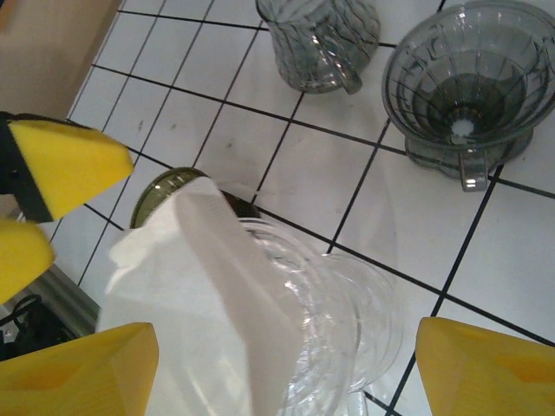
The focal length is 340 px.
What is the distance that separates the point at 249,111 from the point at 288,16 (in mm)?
126

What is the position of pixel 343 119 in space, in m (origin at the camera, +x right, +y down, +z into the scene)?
(0.066, -0.092, 0.339)

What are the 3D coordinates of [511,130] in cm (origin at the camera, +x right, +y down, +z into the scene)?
(14.0, -4.9, 20.3)

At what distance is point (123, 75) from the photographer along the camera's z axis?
0.518 meters

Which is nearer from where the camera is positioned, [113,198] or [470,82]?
[470,82]

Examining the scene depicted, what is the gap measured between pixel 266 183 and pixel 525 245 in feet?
0.758

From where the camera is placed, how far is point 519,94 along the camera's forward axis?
22.8 cm

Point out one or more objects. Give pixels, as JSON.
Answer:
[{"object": "clear dripper", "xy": [347, 295]}, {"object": "coffee filter", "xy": [199, 286]}]

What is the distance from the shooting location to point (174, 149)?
43.5 centimetres

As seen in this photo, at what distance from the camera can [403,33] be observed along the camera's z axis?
1.083 feet

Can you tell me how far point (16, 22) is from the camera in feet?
1.724

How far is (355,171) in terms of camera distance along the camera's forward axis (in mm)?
322

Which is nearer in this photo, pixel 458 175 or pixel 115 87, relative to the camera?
pixel 458 175

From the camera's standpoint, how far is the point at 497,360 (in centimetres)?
6.7

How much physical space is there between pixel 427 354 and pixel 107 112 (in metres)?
0.556

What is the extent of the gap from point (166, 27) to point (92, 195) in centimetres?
40.3

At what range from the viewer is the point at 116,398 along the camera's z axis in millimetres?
72

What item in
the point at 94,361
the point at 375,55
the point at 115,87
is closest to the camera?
the point at 94,361
